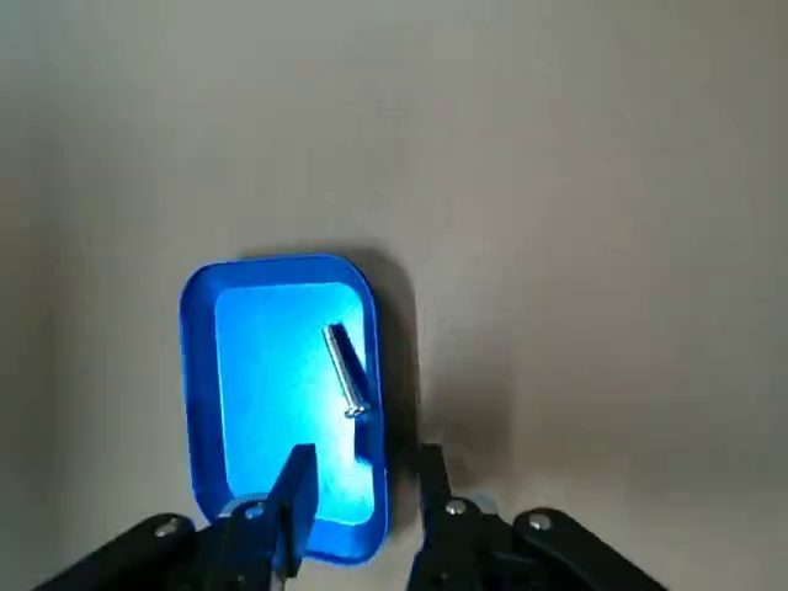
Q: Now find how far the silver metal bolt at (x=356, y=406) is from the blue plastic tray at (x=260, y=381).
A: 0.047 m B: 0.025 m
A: A
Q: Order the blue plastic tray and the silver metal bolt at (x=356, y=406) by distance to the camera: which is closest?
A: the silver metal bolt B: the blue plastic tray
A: A
